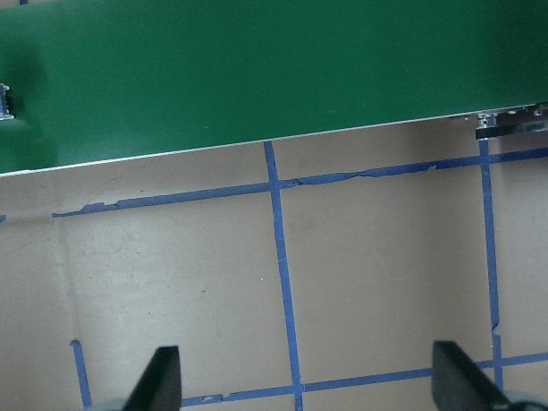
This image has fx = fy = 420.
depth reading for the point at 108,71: 38.1 centimetres.
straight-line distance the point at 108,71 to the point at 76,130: 6.2 centimetres.
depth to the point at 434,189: 46.7 centimetres.
